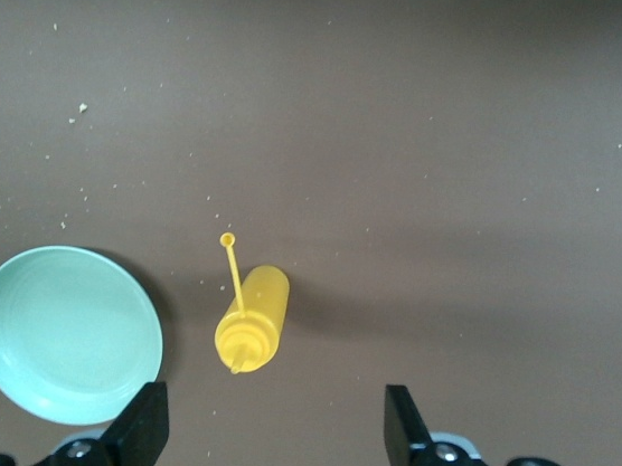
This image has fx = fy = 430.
Input: Find the left/right offset of the mint-green plate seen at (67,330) relative to the tips of the gripper. Tell me briefly.
Output: Something like 24.8cm to the left.
Input: The yellow squeeze bottle, relative to the gripper: left side or right side? Tell me briefly.
Output: Looks like left.
Input: Looking down the gripper's axis, how far ahead of the tips is the yellow squeeze bottle? Tell me briefly.
Output: That'd be 14.9cm.
